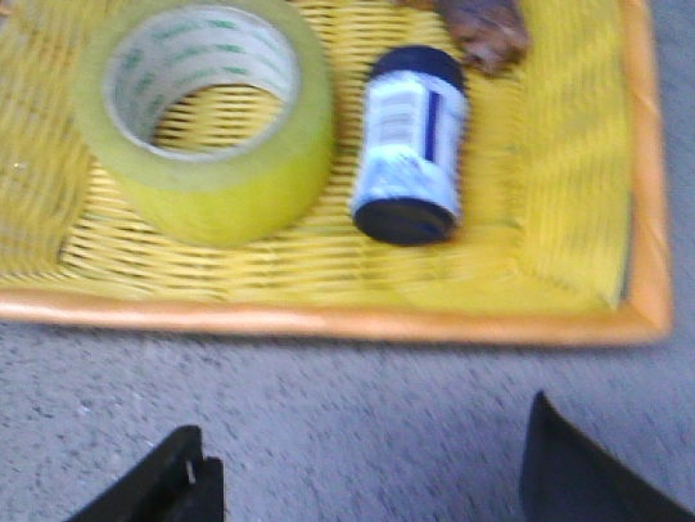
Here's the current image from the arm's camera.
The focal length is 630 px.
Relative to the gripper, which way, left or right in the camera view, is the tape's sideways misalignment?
Left.
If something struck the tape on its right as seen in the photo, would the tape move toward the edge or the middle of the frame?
The edge.
